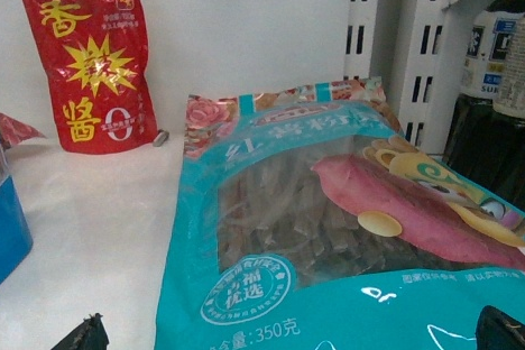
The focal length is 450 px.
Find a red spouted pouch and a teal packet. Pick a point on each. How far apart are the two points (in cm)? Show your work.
Red spouted pouch: at (86, 21), depth ≈ 38.9 cm
Teal packet: at (335, 264), depth ≈ 19.6 cm
Offset in the image plane ≈ 26.7 cm
Depth offset = 38.9 - 19.6 = 19.3 cm
Distance = sqrt(offset in the image plane^2 + depth offset^2) = sqrt(26.7^2 + 19.3^2) = 32.9 cm
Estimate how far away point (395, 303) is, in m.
0.172
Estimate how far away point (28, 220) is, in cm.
31.9
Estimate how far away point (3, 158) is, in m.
0.272
